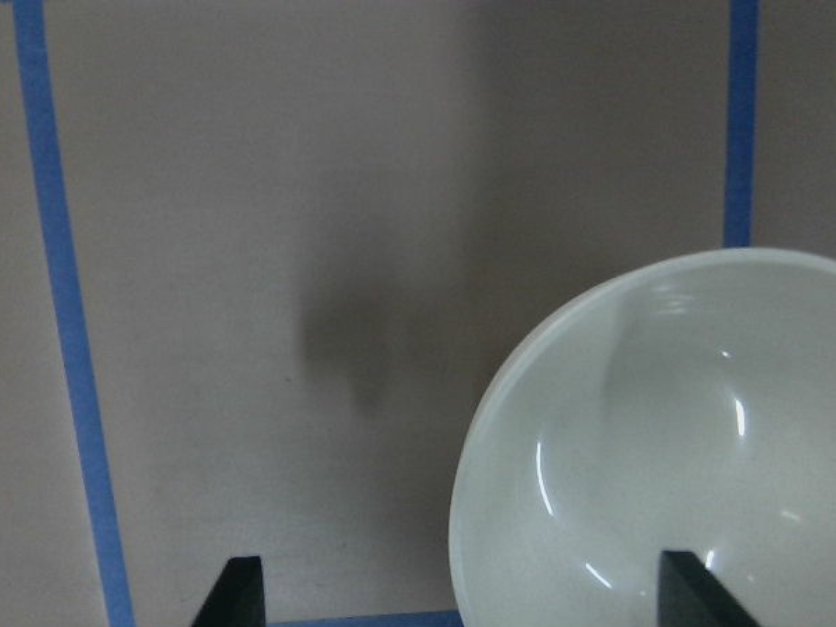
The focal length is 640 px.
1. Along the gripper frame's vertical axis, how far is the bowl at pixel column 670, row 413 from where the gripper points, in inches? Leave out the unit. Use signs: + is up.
0.8
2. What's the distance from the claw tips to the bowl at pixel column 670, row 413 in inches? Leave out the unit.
4.6
